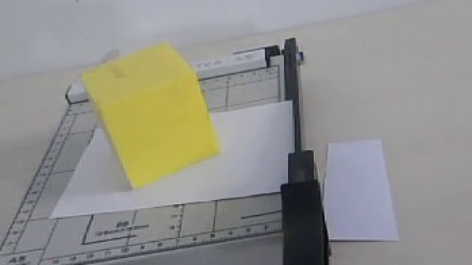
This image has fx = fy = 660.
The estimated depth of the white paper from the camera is 422 millimeters.
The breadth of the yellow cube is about 61 millimeters.
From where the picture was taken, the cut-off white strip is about 432 millimeters away.
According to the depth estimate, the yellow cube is 395 millimeters from the camera.
